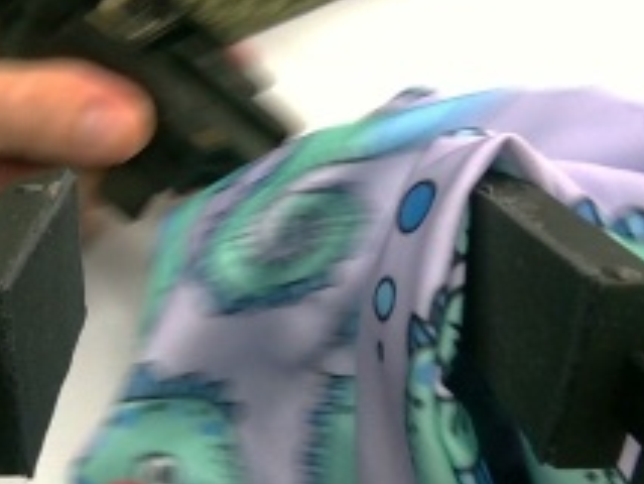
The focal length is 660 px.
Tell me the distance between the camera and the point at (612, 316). 0.075 m
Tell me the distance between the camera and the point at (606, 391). 0.080 m
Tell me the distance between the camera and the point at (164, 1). 0.216 m
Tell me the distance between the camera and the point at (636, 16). 0.350 m
